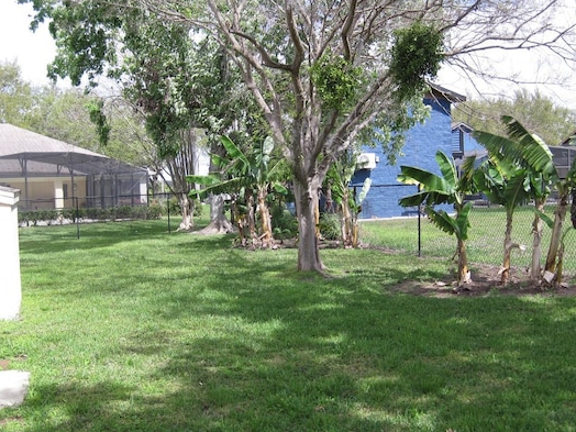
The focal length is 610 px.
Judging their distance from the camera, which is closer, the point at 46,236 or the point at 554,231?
the point at 554,231

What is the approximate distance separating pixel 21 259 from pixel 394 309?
1155 cm

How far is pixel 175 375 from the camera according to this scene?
578 centimetres

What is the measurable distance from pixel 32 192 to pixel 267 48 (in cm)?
2808

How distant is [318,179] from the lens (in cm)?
1194

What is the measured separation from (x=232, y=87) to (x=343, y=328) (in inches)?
494

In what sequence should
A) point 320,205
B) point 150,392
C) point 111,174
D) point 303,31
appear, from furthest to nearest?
1. point 111,174
2. point 320,205
3. point 303,31
4. point 150,392

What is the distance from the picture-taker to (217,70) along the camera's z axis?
1844 cm

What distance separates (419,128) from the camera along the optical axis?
91.8 ft

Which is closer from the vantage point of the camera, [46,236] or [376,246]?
[376,246]

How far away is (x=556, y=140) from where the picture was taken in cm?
5969

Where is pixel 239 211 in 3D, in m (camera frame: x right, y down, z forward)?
(-1.44, -0.13, 17.97)

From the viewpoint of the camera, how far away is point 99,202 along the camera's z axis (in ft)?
121

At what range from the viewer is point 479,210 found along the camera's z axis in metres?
24.6

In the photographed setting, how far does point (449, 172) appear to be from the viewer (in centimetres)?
1007

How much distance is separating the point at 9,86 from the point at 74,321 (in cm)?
5126

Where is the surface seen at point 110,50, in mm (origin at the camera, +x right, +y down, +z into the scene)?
(-5849, -5476, 20160)

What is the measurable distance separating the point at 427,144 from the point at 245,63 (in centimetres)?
1656

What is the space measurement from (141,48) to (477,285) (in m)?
13.7

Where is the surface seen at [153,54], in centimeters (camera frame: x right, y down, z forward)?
(-416, -500, 1887)

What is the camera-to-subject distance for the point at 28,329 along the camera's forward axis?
7.89 m

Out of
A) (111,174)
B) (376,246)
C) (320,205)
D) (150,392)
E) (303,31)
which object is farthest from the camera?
(111,174)

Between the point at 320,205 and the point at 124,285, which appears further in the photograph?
the point at 320,205
